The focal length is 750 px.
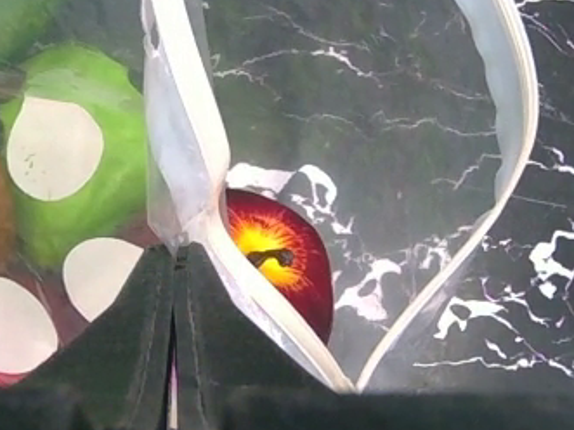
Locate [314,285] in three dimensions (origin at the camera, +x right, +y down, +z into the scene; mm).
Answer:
(7, 21, 232)

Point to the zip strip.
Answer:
(507,70)

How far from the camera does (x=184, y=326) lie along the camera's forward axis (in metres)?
0.101

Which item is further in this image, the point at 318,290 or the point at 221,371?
the point at 318,290

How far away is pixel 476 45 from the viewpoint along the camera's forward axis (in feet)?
1.145

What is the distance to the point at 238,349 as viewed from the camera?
93mm

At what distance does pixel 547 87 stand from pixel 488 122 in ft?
0.107

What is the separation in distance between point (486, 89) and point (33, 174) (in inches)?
8.96

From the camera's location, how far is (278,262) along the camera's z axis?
0.224 metres

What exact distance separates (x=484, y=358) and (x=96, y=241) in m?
0.218

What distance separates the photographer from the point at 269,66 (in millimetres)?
329

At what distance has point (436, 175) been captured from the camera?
345 mm

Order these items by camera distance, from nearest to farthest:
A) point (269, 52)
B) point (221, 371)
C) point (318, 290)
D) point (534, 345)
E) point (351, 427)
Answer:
1. point (351, 427)
2. point (221, 371)
3. point (318, 290)
4. point (269, 52)
5. point (534, 345)

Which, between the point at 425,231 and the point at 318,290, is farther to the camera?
the point at 425,231

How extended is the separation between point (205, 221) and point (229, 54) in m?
0.197

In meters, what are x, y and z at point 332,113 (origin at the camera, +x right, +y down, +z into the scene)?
(0.019, -0.045, 0.335)

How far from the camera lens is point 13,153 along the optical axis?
0.628 feet

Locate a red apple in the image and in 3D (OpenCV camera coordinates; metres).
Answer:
(285, 248), at (-0.001, 0.010, 0.226)

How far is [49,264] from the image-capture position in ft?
0.631
